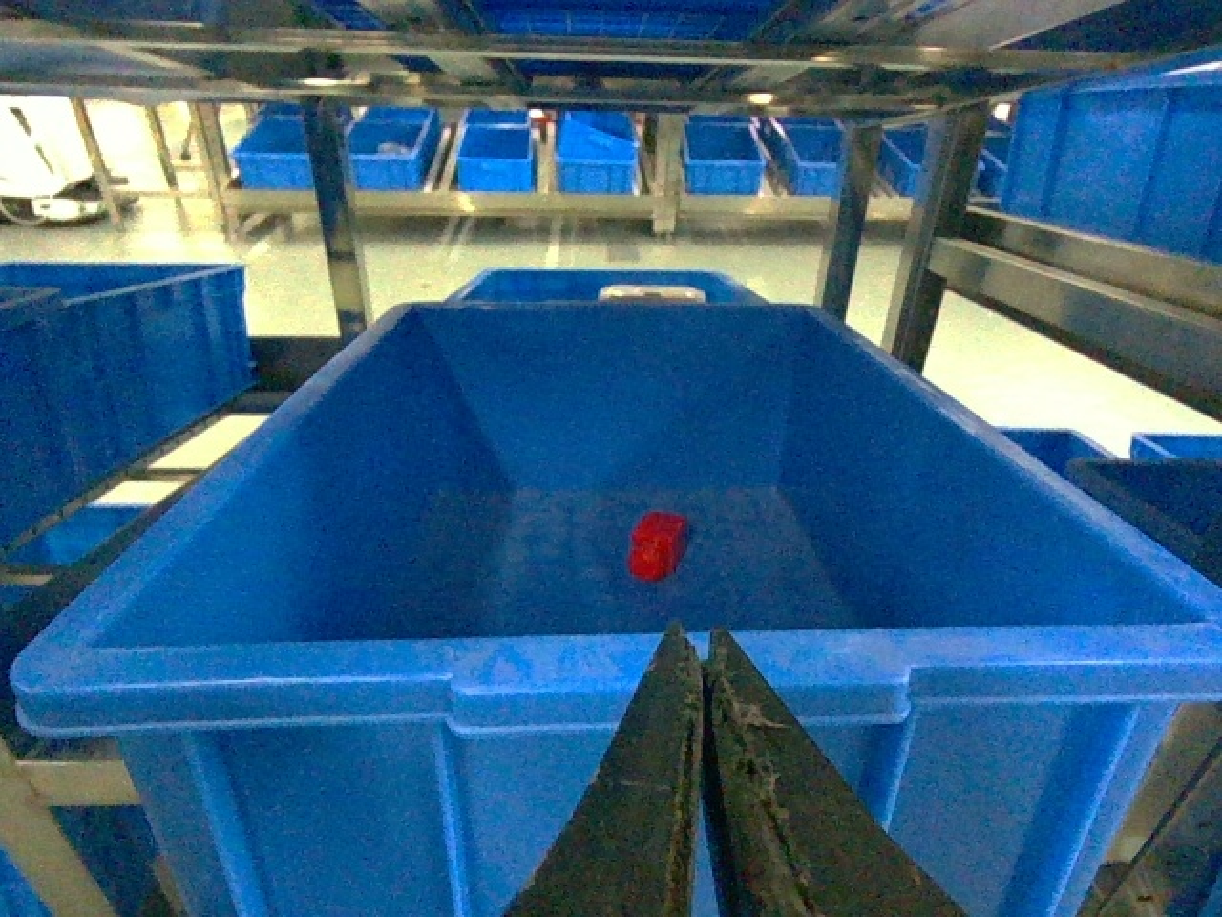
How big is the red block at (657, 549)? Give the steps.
Real span ≈ 5.3 cm
Edges: (652, 581), (663, 513)
Apparent span = √((663 − 652)² + (581 − 513)²) = 69 px
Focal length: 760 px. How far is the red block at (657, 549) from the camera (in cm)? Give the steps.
Depth = focal length × real span ÷ apparent span = 760 × 5.3 ÷ 69 = 58.4 cm
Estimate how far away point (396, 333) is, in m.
0.559
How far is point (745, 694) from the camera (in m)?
0.082
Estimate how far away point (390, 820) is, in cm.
22.1
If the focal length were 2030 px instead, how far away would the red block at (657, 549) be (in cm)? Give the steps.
Depth = focal length × real span ÷ apparent span = 2030 × 5.3 ÷ 69 = 155.9 cm
